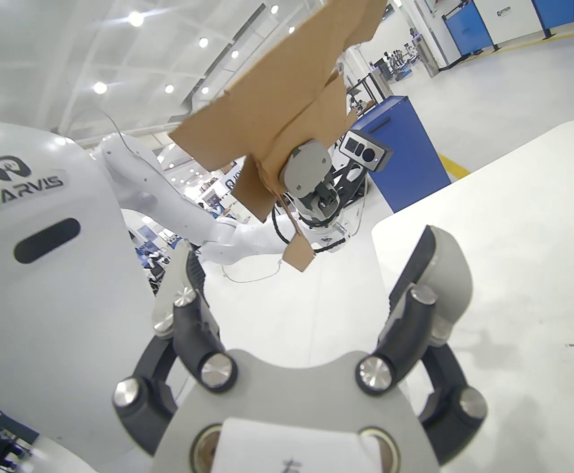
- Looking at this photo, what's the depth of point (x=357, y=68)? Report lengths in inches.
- about 226.6 in
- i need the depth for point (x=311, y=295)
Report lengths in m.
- about 1.712 m
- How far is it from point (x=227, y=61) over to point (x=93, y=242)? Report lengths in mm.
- about 6519 mm
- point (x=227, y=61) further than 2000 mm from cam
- yes
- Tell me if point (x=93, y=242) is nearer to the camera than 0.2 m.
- no
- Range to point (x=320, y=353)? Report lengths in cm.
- about 123.8 cm
